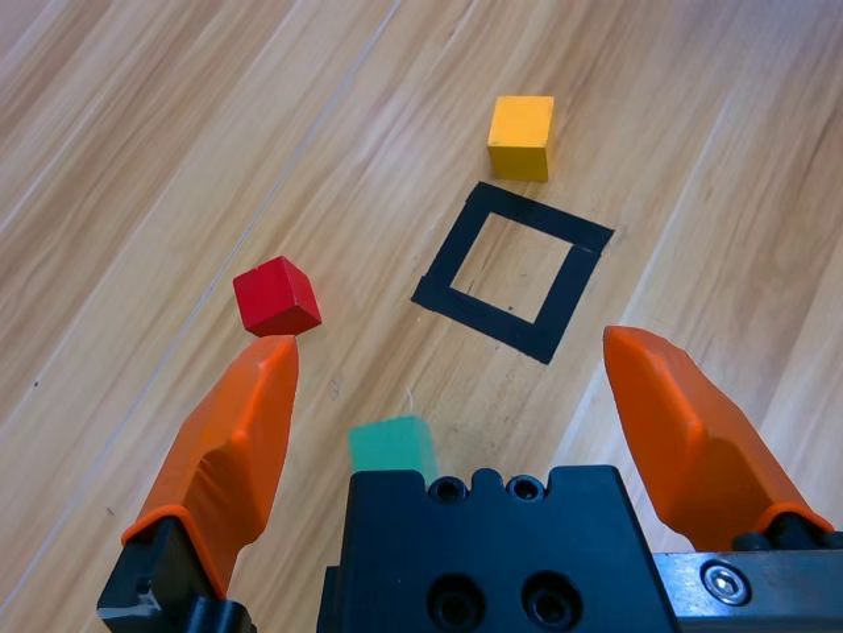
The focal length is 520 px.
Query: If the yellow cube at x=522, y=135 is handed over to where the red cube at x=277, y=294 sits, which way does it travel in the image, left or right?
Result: left
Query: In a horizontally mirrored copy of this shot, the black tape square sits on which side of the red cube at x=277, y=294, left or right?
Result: left
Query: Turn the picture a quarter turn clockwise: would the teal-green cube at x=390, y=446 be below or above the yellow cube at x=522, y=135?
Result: above
